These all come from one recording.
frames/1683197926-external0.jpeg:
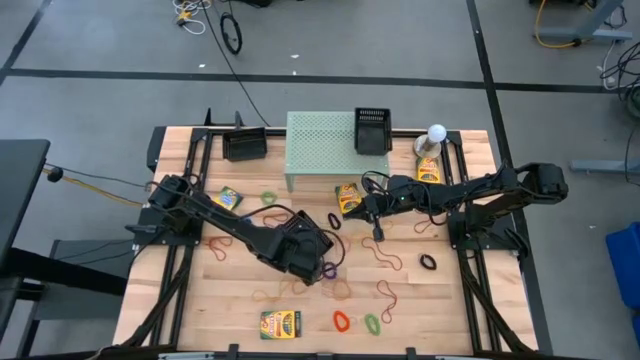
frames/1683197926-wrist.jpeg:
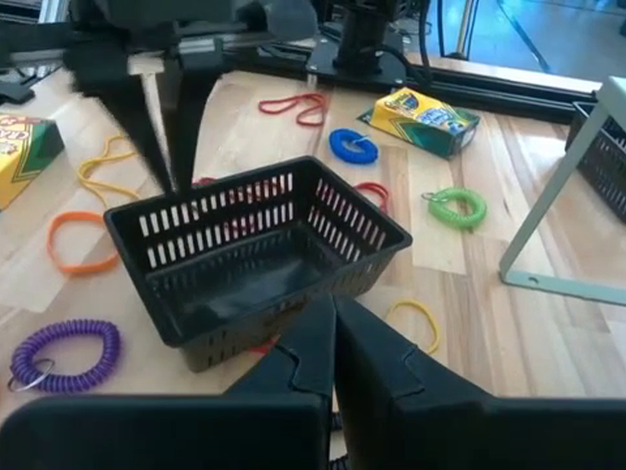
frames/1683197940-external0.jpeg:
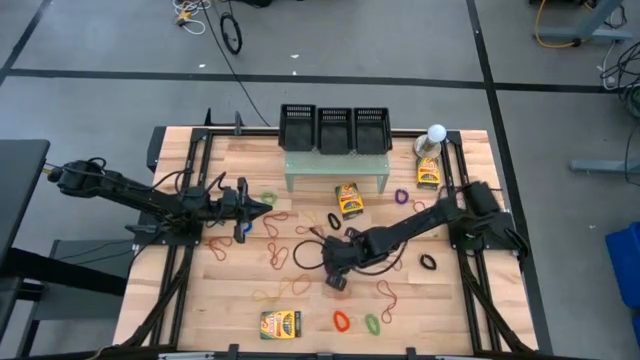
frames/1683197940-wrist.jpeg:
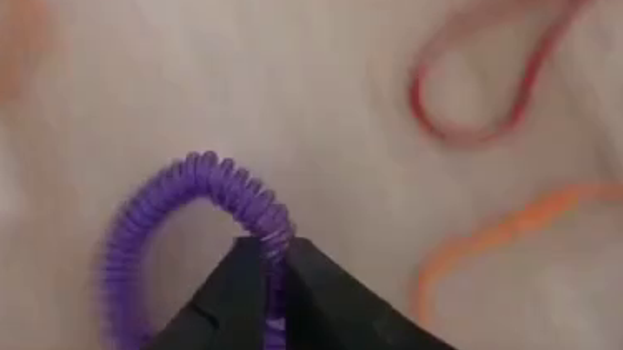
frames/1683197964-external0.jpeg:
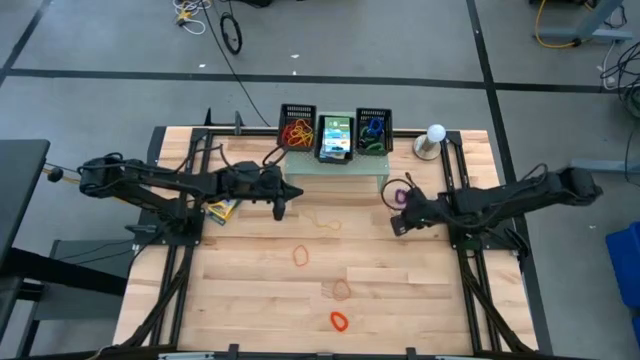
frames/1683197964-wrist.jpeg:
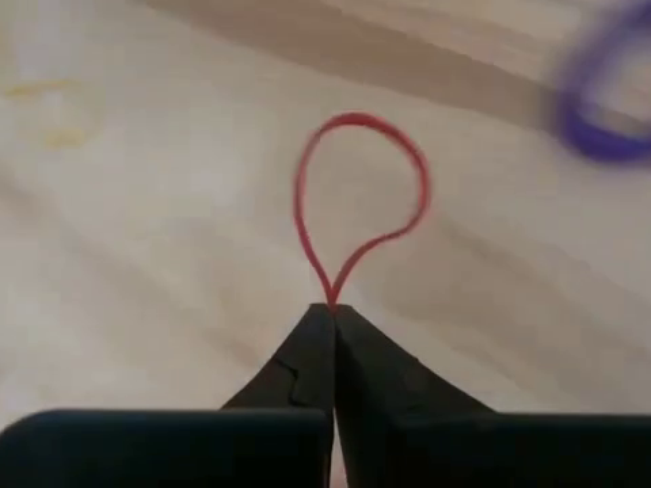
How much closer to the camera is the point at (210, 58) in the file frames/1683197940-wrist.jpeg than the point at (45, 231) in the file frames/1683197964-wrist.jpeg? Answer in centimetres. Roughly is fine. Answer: 8 centimetres
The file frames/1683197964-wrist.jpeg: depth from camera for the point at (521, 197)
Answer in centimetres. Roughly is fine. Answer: around 15 centimetres
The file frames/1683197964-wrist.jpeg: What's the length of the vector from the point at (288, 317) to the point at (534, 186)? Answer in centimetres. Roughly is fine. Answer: around 10 centimetres
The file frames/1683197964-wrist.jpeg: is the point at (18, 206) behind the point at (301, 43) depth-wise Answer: yep
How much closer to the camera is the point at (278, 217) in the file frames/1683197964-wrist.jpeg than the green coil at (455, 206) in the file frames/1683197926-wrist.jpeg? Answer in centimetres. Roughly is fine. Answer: 21 centimetres
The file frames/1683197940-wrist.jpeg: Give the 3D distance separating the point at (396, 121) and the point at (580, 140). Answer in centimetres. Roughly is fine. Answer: around 4 centimetres
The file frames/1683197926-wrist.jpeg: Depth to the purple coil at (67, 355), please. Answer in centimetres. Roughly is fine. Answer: around 23 centimetres
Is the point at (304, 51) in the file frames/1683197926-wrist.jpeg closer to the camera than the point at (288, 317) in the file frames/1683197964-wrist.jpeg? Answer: nope
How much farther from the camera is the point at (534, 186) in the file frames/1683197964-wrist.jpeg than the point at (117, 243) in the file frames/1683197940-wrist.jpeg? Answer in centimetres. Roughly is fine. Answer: 2 centimetres
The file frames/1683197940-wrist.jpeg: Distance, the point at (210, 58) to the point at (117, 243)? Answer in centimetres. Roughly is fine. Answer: around 5 centimetres
